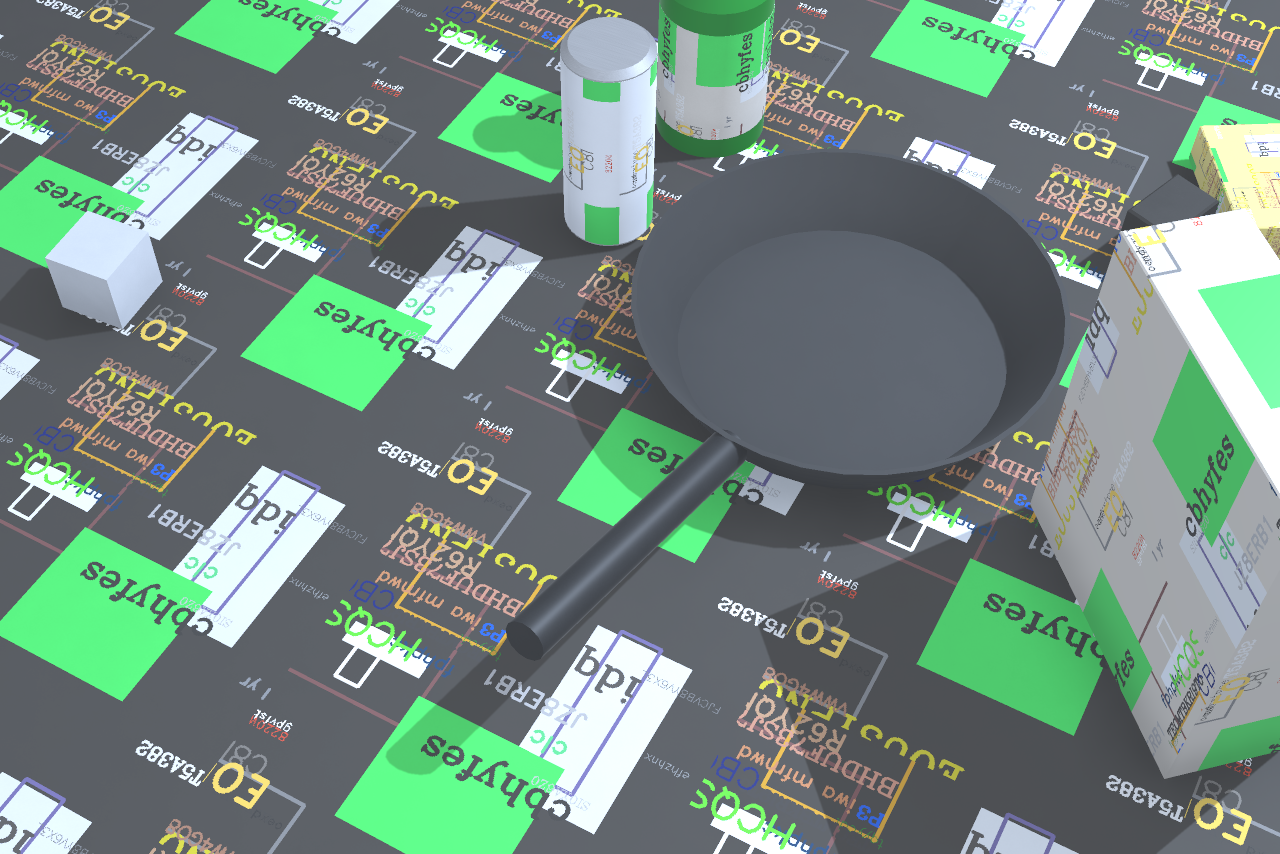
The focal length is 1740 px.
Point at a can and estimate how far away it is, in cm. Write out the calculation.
Location: (608, 129)
Edges: (608, 17), (608, 245)
Apparent size = 245 - 17 = 228 px
Real size: about 13.7 cm
Depth = focal length * real size / apparent size = 1740 * 13.7 / 228 = 104.6 cm
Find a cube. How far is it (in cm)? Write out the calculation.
Location: (104, 269)
Edges: (70, 309), (137, 229)
Apparent size = sqrt((137 - 70)^2 + (309 - 229)^2) = 104 px
Real size: about 6.2 cm
Depth = focal length * real size / apparent size = 1740 * 6.2 / 104 = 103.7 cm
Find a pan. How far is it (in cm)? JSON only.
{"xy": [826, 340], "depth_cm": 98.6}
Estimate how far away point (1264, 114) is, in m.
1.116
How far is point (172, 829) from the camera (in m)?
0.800
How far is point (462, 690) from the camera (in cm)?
84.8
